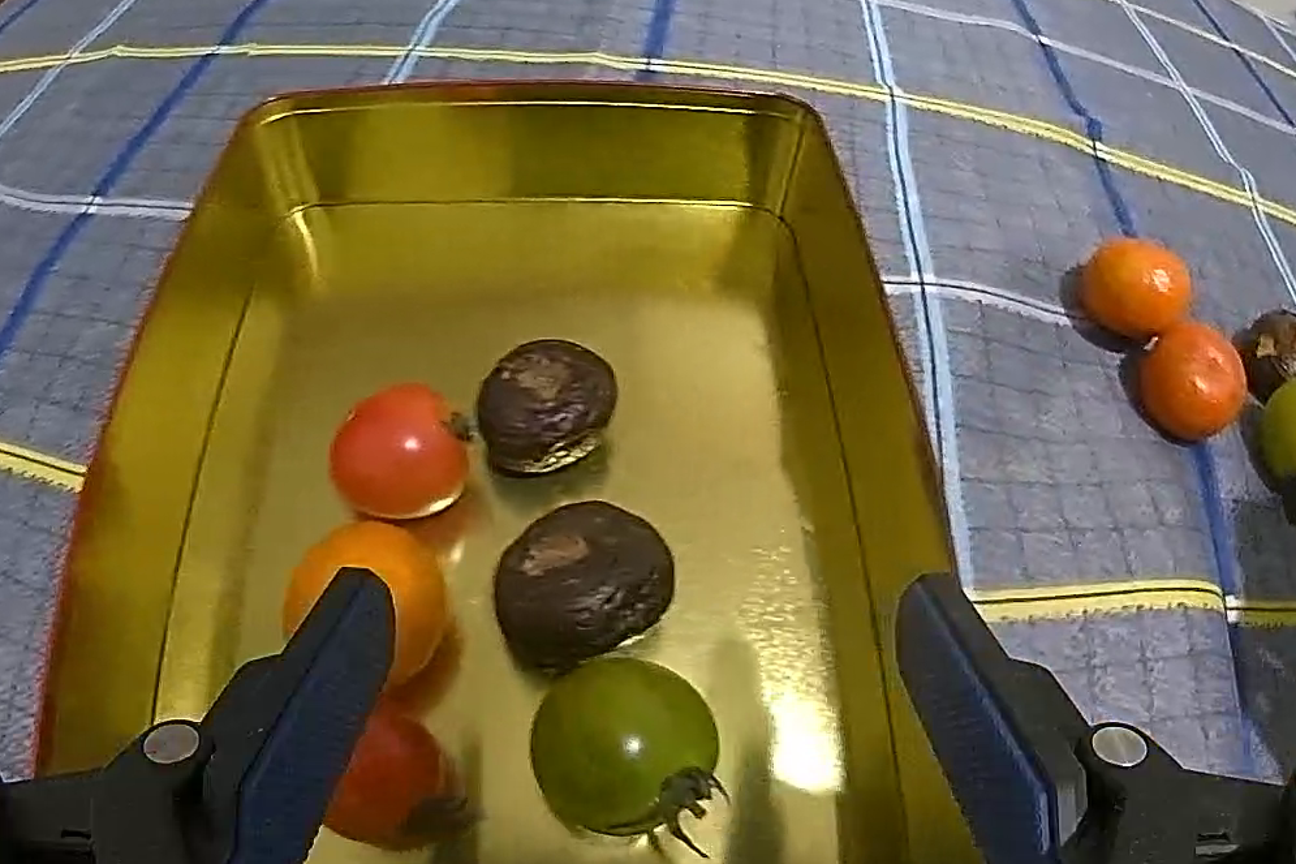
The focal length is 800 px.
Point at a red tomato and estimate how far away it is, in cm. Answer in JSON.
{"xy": [395, 461], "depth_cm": 17.5}
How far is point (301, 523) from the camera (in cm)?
19.0
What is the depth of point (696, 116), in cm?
23.7
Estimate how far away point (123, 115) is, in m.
0.290
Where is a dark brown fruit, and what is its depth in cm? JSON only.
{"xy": [584, 579], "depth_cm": 15.8}
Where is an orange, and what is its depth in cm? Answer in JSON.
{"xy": [1133, 286], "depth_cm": 22.5}
